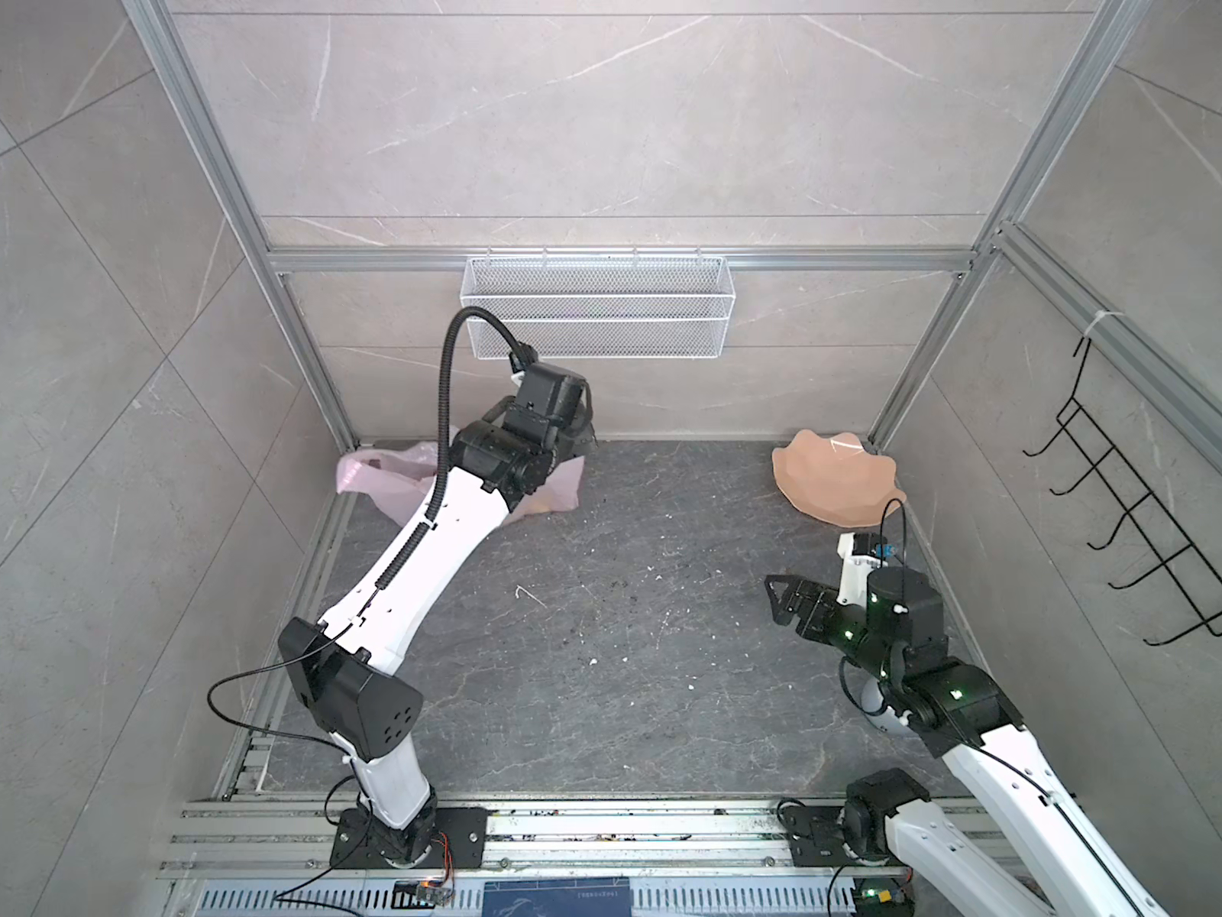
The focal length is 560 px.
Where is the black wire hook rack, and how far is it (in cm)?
(1174, 549), 64.7 cm
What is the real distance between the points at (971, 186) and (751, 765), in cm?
94.2
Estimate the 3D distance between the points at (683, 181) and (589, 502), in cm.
57.9
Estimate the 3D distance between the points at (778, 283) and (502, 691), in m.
0.838
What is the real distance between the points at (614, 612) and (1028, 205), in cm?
91.4
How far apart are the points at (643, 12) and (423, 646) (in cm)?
95.5
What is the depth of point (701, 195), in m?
0.865
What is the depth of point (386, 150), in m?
0.812
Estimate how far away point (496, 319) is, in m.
0.599
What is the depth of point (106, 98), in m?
0.641
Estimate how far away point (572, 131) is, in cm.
79.8
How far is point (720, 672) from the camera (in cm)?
90.4
